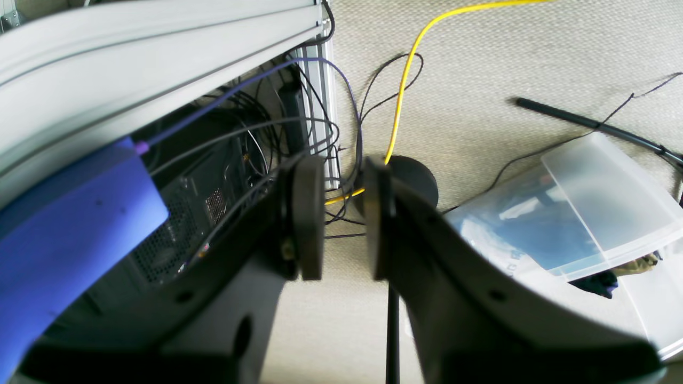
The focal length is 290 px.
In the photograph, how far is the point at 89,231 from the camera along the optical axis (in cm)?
13.0

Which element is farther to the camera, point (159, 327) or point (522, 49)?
point (522, 49)

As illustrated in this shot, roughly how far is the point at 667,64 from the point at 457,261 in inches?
29.92

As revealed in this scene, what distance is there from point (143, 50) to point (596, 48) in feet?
2.280

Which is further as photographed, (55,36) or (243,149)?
(243,149)

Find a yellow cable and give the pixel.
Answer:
[400,107]

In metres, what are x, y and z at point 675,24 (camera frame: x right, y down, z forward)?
(0.564, -0.285, 0.479)

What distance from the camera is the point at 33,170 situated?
124 millimetres

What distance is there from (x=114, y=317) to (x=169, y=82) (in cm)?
18.3

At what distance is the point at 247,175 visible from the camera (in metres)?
0.690

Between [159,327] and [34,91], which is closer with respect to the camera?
[159,327]

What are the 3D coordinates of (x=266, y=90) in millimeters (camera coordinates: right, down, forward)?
(-166, -227, 648)

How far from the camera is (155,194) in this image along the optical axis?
161mm

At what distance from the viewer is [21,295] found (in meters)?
0.109

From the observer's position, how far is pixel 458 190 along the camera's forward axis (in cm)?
75.0

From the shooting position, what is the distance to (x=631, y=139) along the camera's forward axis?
584 millimetres

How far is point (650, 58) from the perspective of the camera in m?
0.513

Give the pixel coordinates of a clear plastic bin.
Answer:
(597, 202)

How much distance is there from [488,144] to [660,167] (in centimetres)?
36.5
